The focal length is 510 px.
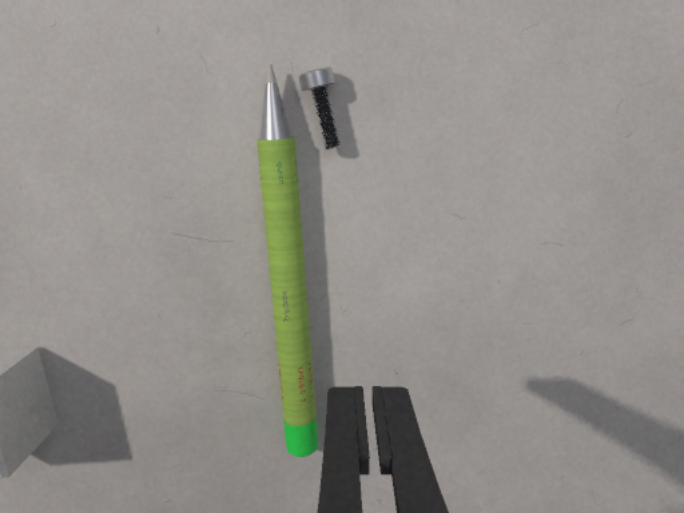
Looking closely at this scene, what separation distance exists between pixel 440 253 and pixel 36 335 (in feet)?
0.523

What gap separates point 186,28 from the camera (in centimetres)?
16.8

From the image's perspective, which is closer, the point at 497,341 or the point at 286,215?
the point at 286,215

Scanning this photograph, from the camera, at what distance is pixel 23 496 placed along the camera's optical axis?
0.220 m

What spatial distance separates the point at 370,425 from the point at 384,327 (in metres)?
0.044

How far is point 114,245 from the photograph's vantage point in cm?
18.9

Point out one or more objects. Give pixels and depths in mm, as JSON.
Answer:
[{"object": "marker", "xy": [287, 271], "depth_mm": 178}, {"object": "bolt", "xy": [321, 99], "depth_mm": 166}]

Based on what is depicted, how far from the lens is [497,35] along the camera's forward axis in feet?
0.551

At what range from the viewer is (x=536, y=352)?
0.199 meters

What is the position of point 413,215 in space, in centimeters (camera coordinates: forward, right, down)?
(18.5, 2.6, -1.5)

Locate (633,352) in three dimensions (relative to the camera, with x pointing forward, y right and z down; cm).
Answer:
(19.9, 11.4, 3.7)

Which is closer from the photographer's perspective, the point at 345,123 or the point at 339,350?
the point at 345,123

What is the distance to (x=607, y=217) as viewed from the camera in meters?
0.184

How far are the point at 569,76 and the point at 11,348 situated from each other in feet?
0.756

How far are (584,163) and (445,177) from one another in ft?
0.160

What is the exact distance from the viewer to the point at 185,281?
0.632 feet

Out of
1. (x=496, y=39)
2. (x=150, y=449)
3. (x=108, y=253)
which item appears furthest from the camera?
(x=150, y=449)

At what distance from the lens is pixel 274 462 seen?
214 millimetres
